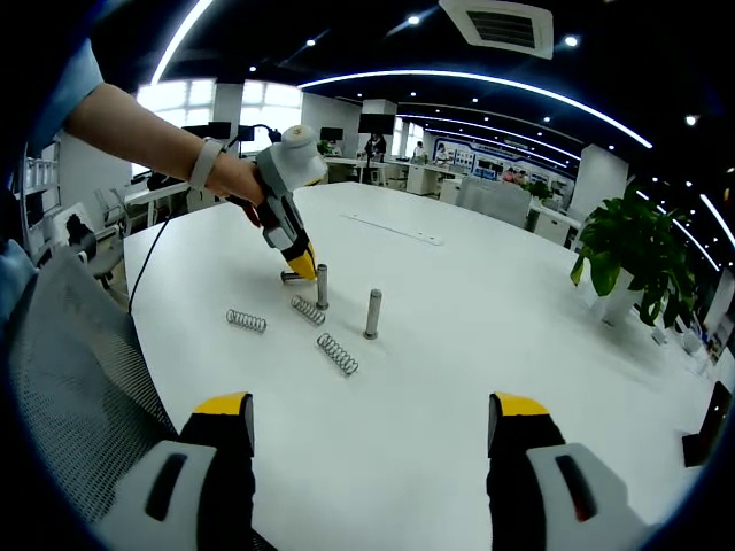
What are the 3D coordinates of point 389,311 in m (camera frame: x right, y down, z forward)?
(0.024, 0.037, 0.318)

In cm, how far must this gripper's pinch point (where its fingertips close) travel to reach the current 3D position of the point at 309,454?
8.9

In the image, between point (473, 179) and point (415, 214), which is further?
point (473, 179)

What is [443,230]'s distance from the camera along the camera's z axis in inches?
26.41

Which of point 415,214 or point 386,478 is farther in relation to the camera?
point 415,214

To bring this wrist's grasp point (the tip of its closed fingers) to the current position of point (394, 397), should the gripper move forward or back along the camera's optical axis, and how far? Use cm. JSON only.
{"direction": "forward", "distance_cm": 7.9}

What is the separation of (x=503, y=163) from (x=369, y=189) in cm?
627.8

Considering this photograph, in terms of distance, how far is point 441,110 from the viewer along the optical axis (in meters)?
5.18

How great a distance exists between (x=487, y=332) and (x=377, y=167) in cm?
407.3

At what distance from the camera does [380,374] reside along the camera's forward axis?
228 millimetres

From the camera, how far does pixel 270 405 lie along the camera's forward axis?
0.18 metres

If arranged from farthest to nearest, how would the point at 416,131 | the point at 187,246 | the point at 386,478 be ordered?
the point at 416,131 > the point at 187,246 > the point at 386,478

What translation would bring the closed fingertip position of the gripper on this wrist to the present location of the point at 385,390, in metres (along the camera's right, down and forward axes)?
(0.008, 0.038, 0.086)

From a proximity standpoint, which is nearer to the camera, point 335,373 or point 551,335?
point 335,373

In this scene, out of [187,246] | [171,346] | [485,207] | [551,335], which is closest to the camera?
[171,346]

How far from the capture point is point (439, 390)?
8.46 inches

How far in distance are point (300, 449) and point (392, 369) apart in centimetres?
12.2

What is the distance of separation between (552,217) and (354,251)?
260.1 centimetres

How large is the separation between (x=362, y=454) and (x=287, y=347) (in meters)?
0.14

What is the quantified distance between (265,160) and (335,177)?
4.18 m

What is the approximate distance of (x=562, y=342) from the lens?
28.5 centimetres

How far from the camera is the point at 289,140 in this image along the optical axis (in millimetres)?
216

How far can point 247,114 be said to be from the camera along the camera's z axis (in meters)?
3.40

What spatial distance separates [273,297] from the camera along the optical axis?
1.029 feet

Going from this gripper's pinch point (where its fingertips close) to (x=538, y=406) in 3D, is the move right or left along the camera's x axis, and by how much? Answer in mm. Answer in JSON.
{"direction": "right", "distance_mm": 73}

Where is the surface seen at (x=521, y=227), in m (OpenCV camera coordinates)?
(0.868, -0.325, 1.182)

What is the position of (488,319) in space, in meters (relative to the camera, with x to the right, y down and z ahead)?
(0.171, 0.052, 0.322)
